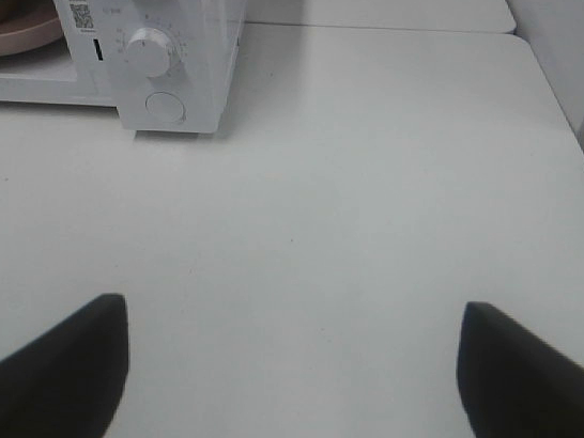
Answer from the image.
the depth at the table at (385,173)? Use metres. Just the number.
0.504
